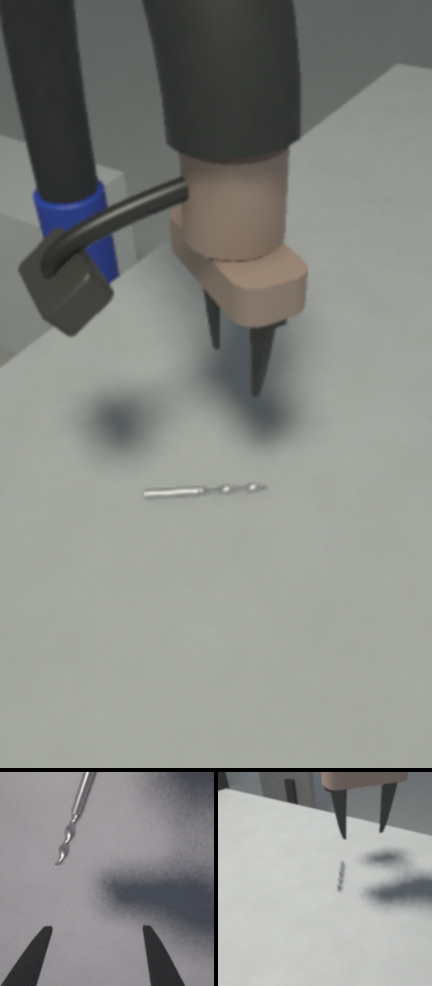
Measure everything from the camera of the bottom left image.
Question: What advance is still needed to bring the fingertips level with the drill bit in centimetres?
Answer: 8.5 centimetres

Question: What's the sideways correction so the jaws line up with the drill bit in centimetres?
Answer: Left: 1.8 centimetres

